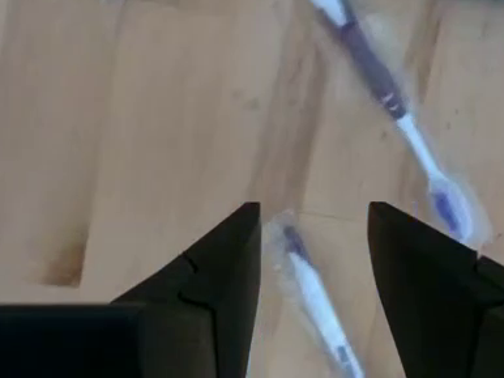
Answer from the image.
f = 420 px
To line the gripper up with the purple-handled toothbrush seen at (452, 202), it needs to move 3 inches to the right.
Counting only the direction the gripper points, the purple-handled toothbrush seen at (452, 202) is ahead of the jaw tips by 3 inches.
